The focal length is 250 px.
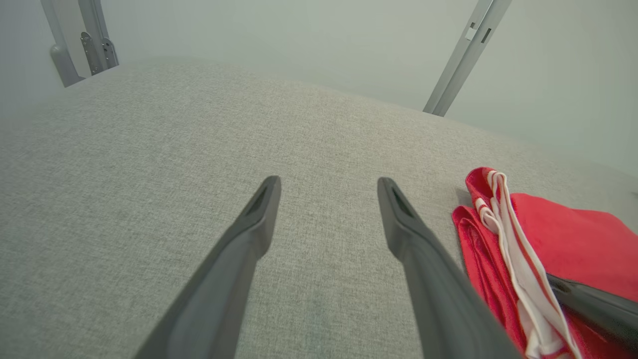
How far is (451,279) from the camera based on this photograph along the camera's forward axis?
61 mm

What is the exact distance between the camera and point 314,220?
193mm

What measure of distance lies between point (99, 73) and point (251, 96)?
224 mm

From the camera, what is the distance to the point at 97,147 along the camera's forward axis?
20.7 cm

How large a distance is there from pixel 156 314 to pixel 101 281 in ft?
0.13

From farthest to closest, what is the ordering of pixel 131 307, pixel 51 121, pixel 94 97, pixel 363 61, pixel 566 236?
pixel 363 61 → pixel 94 97 → pixel 51 121 → pixel 566 236 → pixel 131 307

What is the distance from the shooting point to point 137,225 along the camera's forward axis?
0.17 m

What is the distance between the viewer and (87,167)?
7.49 inches

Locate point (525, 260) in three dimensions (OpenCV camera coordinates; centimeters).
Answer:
(15.2, 6.4, 17.3)

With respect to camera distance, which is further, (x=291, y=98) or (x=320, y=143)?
(x=291, y=98)

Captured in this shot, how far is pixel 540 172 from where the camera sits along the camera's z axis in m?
0.33

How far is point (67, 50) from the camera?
23.50 inches

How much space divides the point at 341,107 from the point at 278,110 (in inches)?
3.77

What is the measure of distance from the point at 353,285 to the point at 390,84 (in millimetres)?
651

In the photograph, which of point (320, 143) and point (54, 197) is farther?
point (320, 143)

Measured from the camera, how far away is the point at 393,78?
2.243ft

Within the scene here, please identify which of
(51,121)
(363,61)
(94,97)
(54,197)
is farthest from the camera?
(363,61)

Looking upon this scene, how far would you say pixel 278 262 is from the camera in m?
0.17

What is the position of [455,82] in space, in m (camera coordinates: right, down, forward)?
(0.387, -0.254, 0.675)

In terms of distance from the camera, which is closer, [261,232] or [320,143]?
[261,232]

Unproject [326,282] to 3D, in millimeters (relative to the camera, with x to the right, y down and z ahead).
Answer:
(5, 74, 163)

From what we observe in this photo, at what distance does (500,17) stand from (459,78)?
16.0 cm

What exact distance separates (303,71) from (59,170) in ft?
2.02
